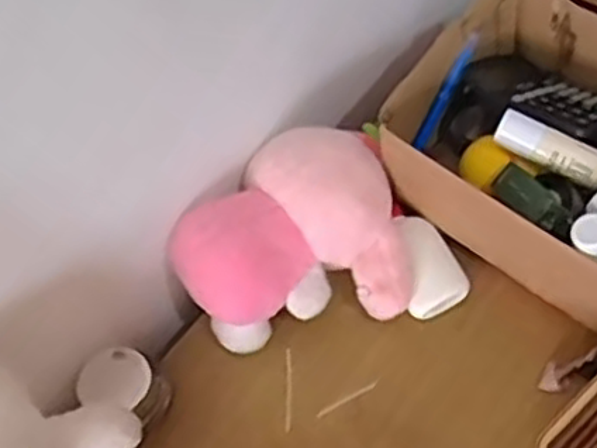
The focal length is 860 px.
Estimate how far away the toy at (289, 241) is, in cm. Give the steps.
Edge pixels: (169, 262), (393, 207)
Real size ~ 20.9 cm
Size in the image = sqrt((393 - 169)**2 + (262 - 207)**2) = 231 px
Depth = focal length * real size / size in the image = 860 * 20.9 / 231 = 77.8 cm
